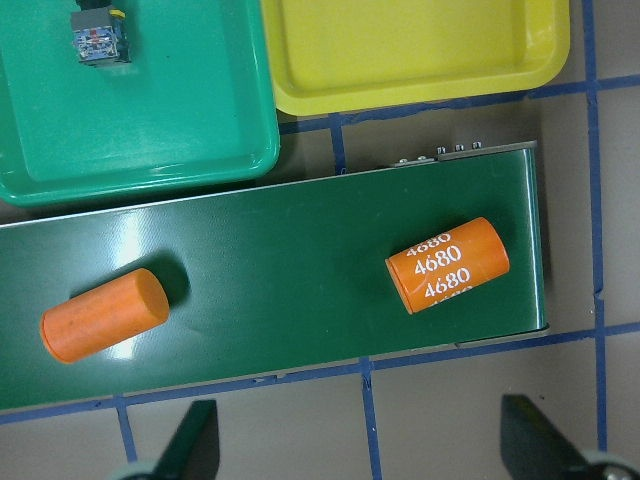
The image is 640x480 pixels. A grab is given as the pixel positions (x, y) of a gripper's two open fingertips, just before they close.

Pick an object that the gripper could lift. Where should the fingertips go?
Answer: [[89, 275], [130, 350]]

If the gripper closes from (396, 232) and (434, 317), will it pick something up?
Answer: Yes

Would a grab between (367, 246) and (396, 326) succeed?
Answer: No

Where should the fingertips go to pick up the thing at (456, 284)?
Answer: [[429, 223], [459, 302]]

